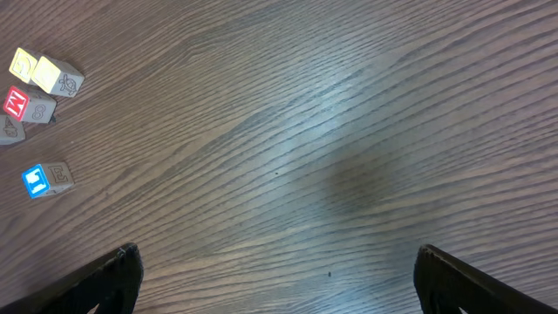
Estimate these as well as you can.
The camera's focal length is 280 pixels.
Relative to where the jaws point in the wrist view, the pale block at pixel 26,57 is 4.3 centimetres up.
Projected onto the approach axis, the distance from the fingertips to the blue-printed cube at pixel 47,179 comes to 19.5 centimetres.
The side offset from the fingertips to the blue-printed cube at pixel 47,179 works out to 25.3 centimetres left.
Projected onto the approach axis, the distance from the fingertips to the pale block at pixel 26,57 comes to 24.6 centimetres.
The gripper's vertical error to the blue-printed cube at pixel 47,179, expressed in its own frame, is 8.0 centimetres down.
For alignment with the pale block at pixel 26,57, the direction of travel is left.
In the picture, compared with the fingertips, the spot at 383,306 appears lower.
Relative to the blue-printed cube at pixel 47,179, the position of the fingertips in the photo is lower.
